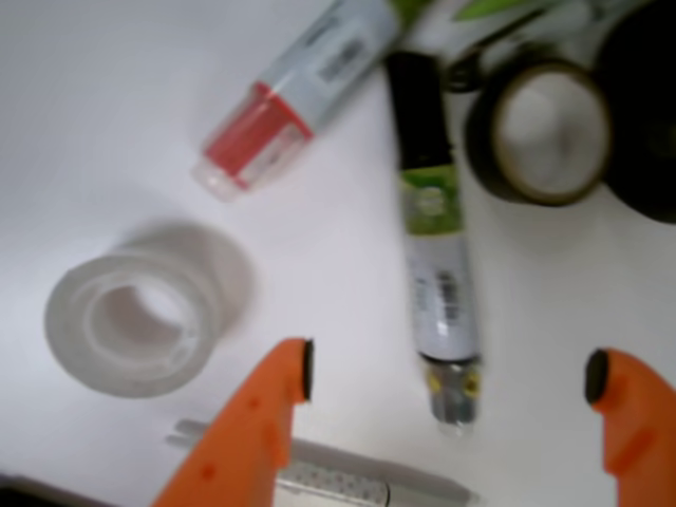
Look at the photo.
From the surface at 202,426 to the surface at 472,158 it is 5.3 inches.
From the surface at 172,239 to the surface at 410,302 it is 3.4 inches.
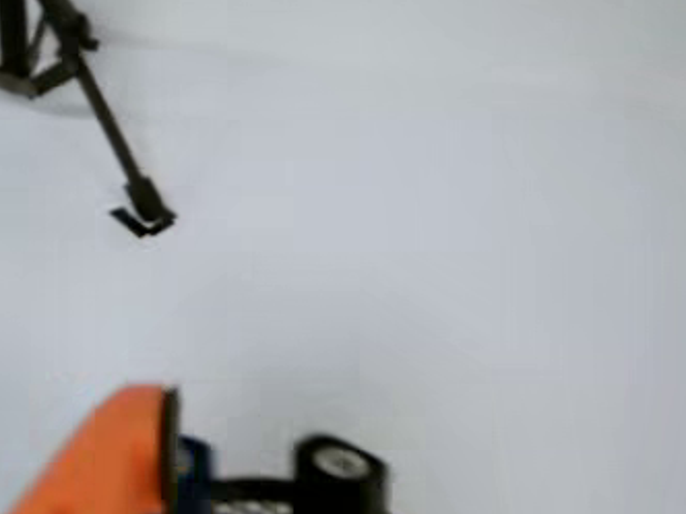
From the surface at 501,234 to the surface at 164,271 it is 7.1 inches.
From the surface at 251,217 to the surface at 637,11 it is 11.6 inches.
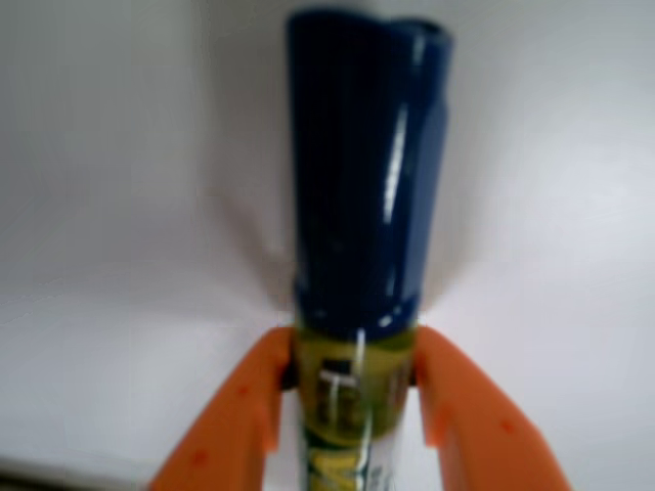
From the surface at 557,436 to the surface at 491,347 it is 1.6 inches.
From the surface at 69,104 to the surface at 553,428 it is 5.7 inches.
